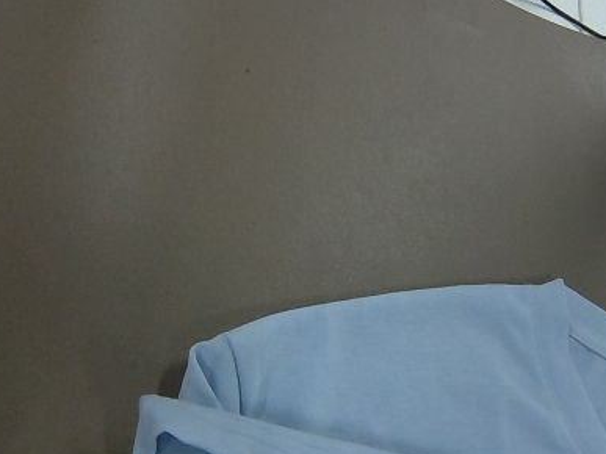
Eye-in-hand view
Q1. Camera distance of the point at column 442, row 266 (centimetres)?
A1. 30.7 centimetres

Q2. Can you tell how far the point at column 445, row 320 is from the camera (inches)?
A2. 11.7 inches

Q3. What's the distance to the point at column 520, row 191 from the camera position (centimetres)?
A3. 34.4 centimetres

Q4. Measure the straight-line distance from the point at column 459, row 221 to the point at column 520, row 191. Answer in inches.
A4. 1.7 inches

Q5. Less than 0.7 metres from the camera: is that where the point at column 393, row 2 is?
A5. Yep

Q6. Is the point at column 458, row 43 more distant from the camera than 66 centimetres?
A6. Nope

